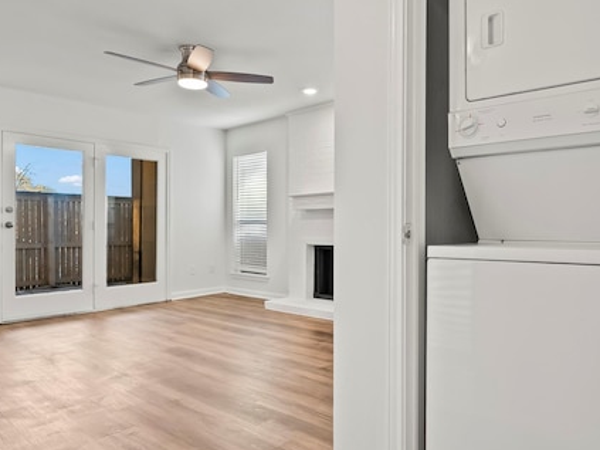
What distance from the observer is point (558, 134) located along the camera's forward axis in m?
1.18

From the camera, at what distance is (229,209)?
22.7 feet

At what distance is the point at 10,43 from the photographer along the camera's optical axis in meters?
3.75

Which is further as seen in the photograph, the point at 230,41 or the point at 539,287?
the point at 230,41

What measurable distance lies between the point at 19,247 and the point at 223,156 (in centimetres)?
274

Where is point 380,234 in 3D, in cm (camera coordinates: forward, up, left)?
(143, -3, -24)

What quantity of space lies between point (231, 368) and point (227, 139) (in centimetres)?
425

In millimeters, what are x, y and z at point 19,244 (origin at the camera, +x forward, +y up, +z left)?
(5165, -187, 2771)

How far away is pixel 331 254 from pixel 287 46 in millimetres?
2611

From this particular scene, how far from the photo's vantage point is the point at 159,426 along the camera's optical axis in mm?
2398

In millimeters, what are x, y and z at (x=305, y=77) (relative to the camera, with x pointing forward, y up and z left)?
(4406, 1361, -59)

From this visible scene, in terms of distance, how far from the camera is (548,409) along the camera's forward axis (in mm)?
1120

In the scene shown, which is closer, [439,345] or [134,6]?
[439,345]

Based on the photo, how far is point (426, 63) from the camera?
1510mm

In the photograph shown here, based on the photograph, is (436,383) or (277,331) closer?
(436,383)

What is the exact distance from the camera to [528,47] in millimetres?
1224

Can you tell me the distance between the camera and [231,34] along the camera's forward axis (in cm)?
346

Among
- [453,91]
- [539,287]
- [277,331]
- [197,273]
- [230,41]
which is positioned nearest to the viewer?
[539,287]

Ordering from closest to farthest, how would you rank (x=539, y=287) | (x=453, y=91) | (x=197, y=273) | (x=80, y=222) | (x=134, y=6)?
1. (x=539, y=287)
2. (x=453, y=91)
3. (x=134, y=6)
4. (x=80, y=222)
5. (x=197, y=273)

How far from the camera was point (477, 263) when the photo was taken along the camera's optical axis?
125 centimetres

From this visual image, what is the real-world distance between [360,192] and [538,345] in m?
0.66

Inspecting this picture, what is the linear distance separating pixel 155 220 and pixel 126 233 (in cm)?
39

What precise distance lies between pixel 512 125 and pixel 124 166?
5.32 m
